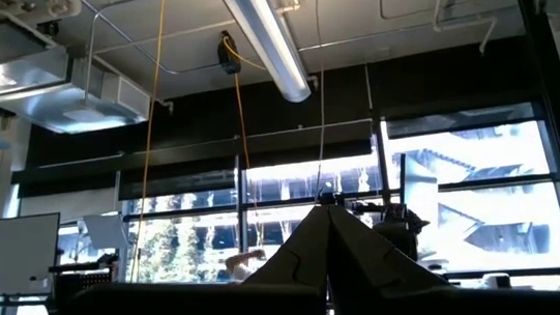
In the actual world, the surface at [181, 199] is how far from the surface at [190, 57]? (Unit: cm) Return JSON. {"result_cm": 139}
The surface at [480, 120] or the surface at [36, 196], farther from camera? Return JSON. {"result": "surface at [36, 196]"}
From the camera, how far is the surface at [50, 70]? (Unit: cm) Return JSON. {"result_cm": 268}
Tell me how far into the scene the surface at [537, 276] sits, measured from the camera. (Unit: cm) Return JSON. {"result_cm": 272}
